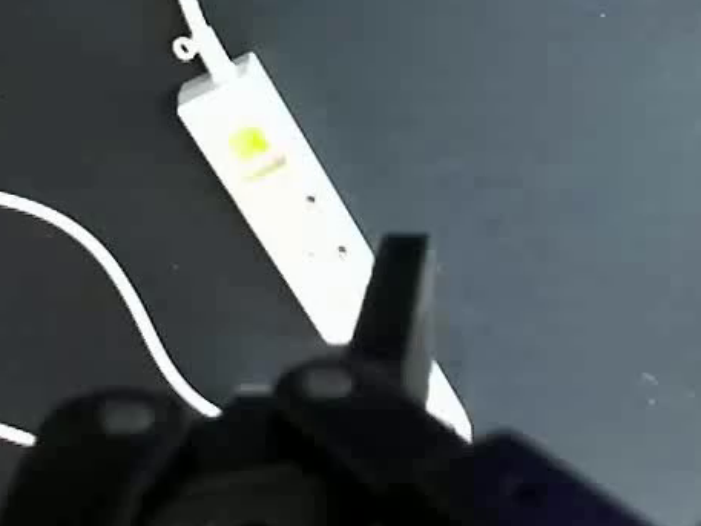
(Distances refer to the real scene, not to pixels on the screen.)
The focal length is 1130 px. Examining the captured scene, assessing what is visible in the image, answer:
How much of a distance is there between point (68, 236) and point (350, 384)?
0.650 metres

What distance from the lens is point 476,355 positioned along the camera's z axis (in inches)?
32.20

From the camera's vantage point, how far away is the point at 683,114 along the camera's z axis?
73.0cm

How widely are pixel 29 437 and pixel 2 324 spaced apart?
0.090m

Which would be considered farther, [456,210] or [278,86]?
[456,210]

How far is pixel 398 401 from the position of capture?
11.5 cm

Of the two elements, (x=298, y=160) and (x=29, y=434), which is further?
(x=29, y=434)

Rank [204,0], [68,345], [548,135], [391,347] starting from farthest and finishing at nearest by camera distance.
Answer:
1. [68,345]
2. [548,135]
3. [204,0]
4. [391,347]

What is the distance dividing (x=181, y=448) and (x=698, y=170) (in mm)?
697

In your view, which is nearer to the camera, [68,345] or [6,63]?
[6,63]

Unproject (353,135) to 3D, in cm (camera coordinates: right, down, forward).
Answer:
(0.3, -8.1, 72.0)

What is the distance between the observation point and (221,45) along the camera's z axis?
2.241 feet

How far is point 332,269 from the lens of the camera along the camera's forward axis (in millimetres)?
739

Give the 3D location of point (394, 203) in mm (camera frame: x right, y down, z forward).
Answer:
(30, -40, 749)

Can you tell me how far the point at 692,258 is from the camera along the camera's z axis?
791mm

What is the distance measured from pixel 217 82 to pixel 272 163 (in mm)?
58

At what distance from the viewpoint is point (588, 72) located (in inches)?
27.91

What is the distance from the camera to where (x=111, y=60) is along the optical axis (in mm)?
685

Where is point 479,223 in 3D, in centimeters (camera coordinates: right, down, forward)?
(8.8, -2.7, 76.1)

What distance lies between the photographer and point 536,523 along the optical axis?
89mm

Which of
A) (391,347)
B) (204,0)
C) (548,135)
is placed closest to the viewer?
(391,347)

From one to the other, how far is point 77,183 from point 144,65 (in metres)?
0.090

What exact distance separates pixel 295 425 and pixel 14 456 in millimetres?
756
